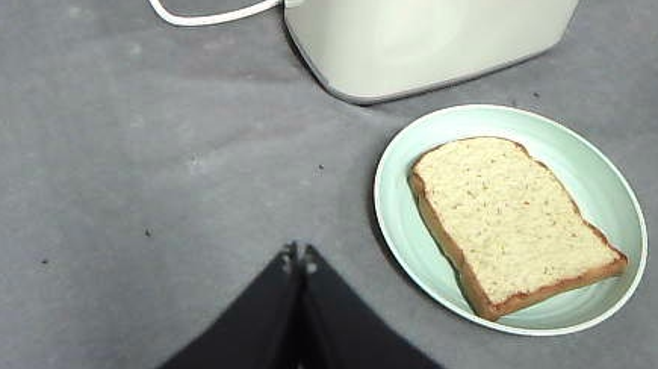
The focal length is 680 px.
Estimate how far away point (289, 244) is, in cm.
51.5
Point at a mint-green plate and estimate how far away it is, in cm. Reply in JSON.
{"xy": [605, 197], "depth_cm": 53.2}
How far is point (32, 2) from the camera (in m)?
0.668
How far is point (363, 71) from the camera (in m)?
0.564
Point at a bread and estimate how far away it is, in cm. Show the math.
Position in the image: (518, 241)
Opposite edges: (469, 138), (555, 294)
Size in pixels = sqrt((555 - 469)**2 + (294 - 138)**2) = 178 px
True size ~ 14.2 cm
Distance from the camera = focal length * true size / size in pixels = 680 * 14.2 / 178 = 54.2 cm
